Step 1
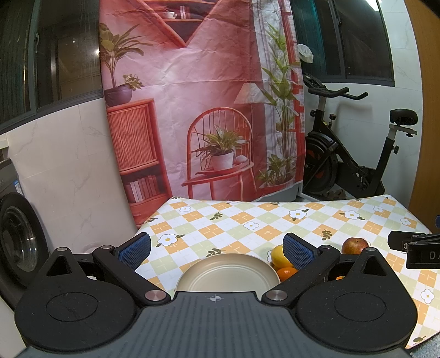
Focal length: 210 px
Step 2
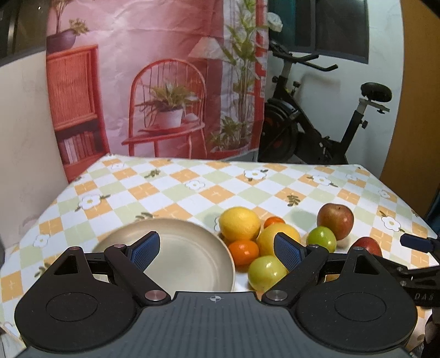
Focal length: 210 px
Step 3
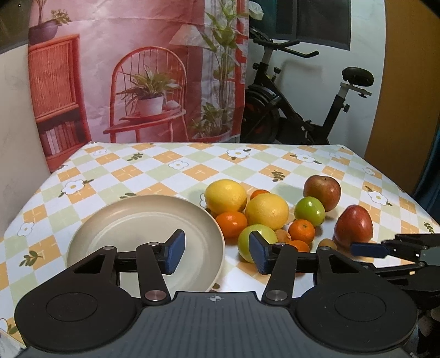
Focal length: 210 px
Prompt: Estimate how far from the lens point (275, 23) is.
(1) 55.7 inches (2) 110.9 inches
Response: (1) 55.7 inches

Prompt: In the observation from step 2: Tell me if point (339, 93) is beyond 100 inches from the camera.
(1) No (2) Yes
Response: (1) No

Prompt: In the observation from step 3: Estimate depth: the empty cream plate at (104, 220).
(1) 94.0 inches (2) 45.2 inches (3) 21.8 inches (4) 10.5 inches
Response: (4) 10.5 inches

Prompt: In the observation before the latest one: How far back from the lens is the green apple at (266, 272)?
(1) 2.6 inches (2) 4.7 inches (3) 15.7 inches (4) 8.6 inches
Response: (4) 8.6 inches

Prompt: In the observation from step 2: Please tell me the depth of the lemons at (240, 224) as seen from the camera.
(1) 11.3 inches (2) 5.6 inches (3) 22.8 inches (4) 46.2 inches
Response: (1) 11.3 inches

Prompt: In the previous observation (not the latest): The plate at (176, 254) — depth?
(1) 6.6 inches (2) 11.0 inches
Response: (2) 11.0 inches

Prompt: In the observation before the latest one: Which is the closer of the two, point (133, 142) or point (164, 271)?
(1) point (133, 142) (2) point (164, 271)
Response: (2) point (164, 271)

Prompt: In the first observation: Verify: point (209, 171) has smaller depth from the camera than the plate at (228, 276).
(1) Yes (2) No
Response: (2) No

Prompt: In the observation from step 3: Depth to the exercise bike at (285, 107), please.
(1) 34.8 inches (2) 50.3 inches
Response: (2) 50.3 inches

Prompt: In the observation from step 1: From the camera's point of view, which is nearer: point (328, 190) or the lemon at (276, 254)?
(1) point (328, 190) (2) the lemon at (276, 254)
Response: (2) the lemon at (276, 254)

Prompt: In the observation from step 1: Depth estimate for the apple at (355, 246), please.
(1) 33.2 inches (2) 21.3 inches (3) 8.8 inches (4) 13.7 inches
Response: (4) 13.7 inches

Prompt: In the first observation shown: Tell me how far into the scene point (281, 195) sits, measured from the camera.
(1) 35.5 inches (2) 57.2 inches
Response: (2) 57.2 inches

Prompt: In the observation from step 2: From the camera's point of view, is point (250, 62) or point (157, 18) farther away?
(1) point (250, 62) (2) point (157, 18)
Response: (1) point (250, 62)

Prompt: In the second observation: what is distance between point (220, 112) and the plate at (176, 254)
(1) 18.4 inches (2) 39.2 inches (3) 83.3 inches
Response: (2) 39.2 inches

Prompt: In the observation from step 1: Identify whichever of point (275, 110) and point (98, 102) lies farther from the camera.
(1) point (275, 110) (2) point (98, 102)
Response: (1) point (275, 110)

